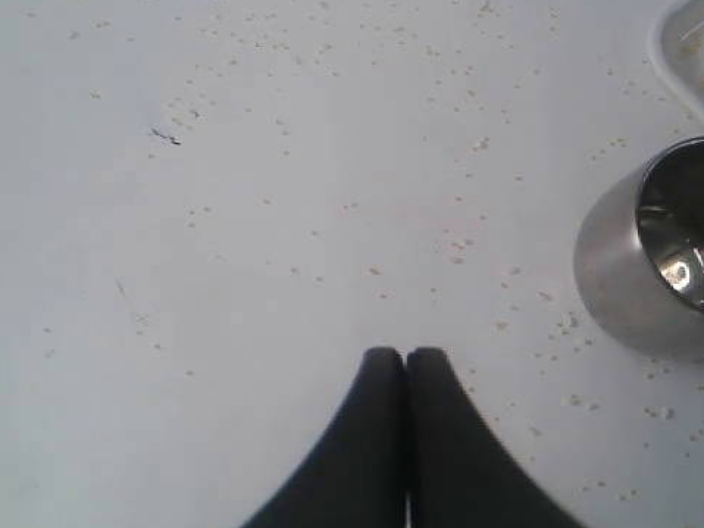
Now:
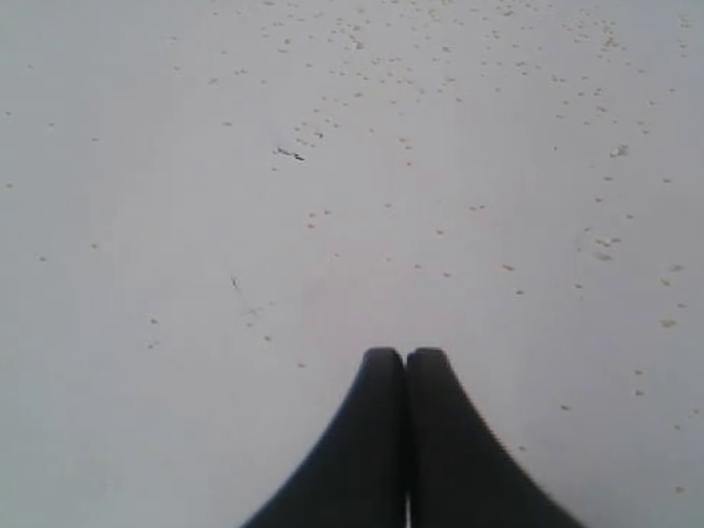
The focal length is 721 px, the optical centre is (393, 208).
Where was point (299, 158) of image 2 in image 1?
[175, 142]
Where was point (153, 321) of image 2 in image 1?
[46, 331]
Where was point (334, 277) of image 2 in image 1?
[217, 282]
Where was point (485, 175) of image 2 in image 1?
[358, 168]
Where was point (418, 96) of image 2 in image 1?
[294, 66]
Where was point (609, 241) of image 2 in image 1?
[463, 243]
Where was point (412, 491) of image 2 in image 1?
on the gripper
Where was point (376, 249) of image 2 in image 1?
[256, 251]
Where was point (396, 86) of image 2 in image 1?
[272, 52]
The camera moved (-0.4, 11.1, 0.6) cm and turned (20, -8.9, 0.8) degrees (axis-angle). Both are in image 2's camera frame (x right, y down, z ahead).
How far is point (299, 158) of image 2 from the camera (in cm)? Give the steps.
Same point in image 1: (175, 142)
Lens distortion: small
Without the rotation = (175, 142) rotated by (-20, 8.9, -0.8) degrees = (290, 399)
Disparity in y = 399 - 158 = 241 px
Pixels from centre = 399 - 208 = 191 px
Depth = (focal length * move down - pixels from centre * move ahead) / disparity = (721 * 11.1 - 191 * 0.6) / 241 = (8003.1 - 114.6) / 241 = 7888.5 / 241 = 32.7 cm
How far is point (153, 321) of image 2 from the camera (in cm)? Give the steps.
Same point in image 1: (46, 331)
Lens distortion: small
Without the rotation = (46, 331) rotated by (-20, 8.9, -0.8) degrees = (145, 606)
Disparity in y = 606 - 321 = 285 px
Pixels from centre = 606 - 208 = 398 px
Depth = (focal length * move down - pixels from centre * move ahead) / disparity = (721 * 11.1 - 398 * 0.6) / 285 = (8003.1 - 238.8) / 285 = 7764.3 / 285 = 27.2 cm
